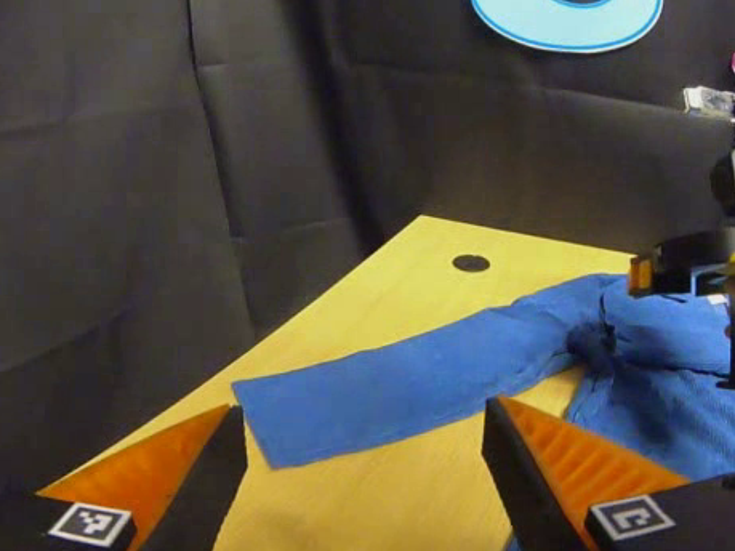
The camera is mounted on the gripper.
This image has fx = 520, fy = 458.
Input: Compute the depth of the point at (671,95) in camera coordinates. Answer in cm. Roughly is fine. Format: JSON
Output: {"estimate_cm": 60}
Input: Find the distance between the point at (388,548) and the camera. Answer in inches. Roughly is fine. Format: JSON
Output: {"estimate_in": 12}
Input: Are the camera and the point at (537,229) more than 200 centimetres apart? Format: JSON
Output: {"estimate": false}
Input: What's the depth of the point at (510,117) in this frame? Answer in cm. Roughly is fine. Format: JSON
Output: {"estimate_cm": 74}
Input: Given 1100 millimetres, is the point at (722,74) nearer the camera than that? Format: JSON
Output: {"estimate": true}
